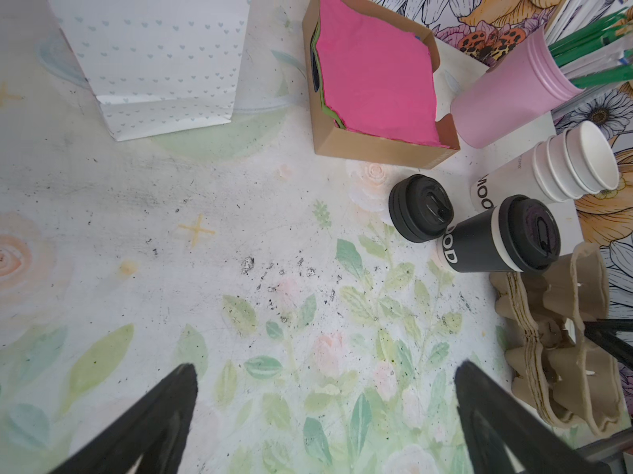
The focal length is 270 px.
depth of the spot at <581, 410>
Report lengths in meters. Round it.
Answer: 0.32 meters
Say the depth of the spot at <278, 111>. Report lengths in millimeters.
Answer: 332 millimeters
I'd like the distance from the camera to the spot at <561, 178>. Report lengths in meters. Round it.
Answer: 0.33 meters
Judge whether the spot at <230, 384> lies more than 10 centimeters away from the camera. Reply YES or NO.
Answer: YES
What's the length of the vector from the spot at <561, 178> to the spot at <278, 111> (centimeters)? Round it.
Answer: 38 centimeters
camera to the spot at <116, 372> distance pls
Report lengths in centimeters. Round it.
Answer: 22 centimeters
